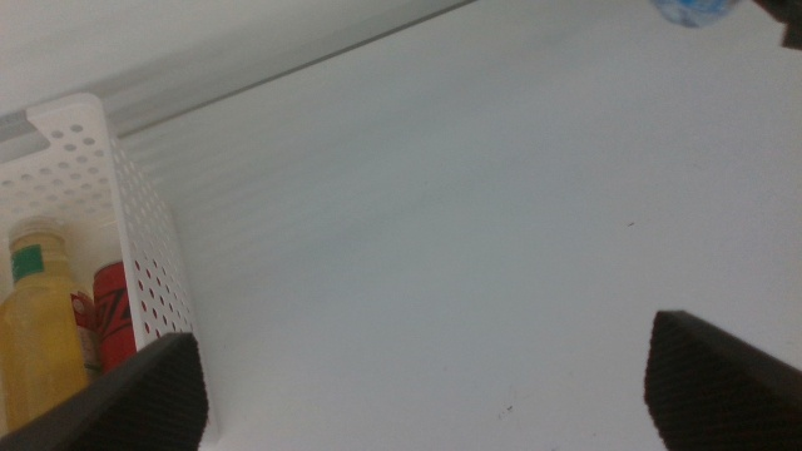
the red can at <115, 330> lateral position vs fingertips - 21.0 cm to the left
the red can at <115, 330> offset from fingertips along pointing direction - 25.9 cm
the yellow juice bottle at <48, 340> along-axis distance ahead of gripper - 25.6 cm
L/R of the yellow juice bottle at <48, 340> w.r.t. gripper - left
